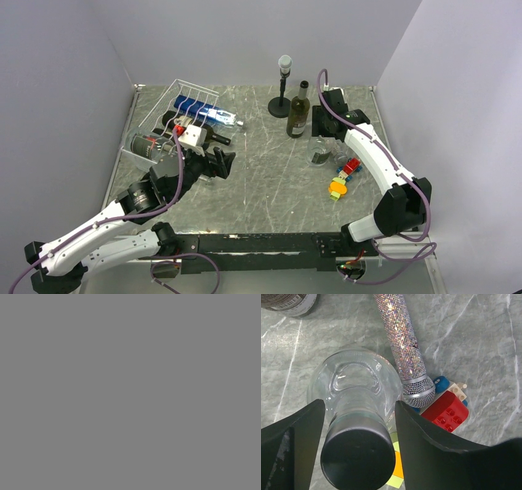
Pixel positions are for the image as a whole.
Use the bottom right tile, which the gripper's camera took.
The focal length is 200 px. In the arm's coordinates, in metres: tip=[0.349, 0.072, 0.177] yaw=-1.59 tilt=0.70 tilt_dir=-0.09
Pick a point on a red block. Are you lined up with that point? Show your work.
Red block: pixel (446, 411)
Spot straight below the gripper: (358, 403)
Error right in the image ≈ 0.121 m
Error up in the image ≈ -0.049 m
Image right, in the arm's axes = (cos(yaw), sin(yaw)) = (cos(-1.59), sin(-1.59)) = (-0.019, -1.000)
Image up, in the arm's axes = (-sin(yaw), cos(yaw)) = (1.000, -0.019)
Move = error right × image right + error up × image up = 0.121 × (-0.019, -1.000) + (-0.049) × (1.000, -0.019) = (-0.051, -0.120) m
Target = tip + move = (0.349, 0.072) + (-0.051, -0.120) = (0.298, -0.048) m
Distance to move = √((-0.051)² + (-0.120)²) = 0.130 m
Lined up (within 0.02 m)? 0.130 ≥ 0.02, so no
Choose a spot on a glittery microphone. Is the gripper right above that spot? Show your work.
Glittery microphone: pixel (398, 328)
Spot straight below the gripper: (358, 403)
Error right in the image ≈ 0.058 m
Error up in the image ≈ 0.063 m
Image right, in the arm's axes = (cos(yaw), sin(yaw)) = (cos(-1.59), sin(-1.59)) = (-0.019, -1.000)
Image up, in the arm's axes = (-sin(yaw), cos(yaw)) = (1.000, -0.019)
Move = error right × image right + error up × image up = 0.058 × (-0.019, -1.000) + 0.063 × (1.000, -0.019) = (0.062, -0.059) m
Target = tip + move = (0.349, 0.072) + (0.062, -0.059) = (0.411, 0.013) m
Distance to move = √(0.062² + (-0.059)²) = 0.086 m
Lined up (within 0.02 m)? 0.086 ≥ 0.02, so no
